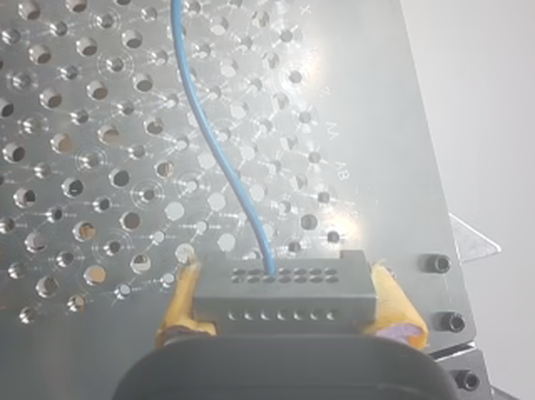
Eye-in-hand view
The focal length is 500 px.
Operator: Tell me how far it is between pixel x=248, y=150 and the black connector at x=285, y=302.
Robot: 136 mm.
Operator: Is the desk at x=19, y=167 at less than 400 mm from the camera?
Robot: Yes.
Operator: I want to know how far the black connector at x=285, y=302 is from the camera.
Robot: 113 mm.
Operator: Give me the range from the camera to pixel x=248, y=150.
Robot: 240 mm.
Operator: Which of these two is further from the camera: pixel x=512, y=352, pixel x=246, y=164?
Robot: Pixel x=512, y=352.
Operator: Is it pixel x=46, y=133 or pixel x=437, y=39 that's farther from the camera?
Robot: Pixel x=437, y=39.
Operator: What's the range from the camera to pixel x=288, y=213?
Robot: 240 mm.
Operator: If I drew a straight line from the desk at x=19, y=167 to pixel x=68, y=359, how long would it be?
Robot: 86 mm.
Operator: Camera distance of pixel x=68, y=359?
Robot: 220 mm.
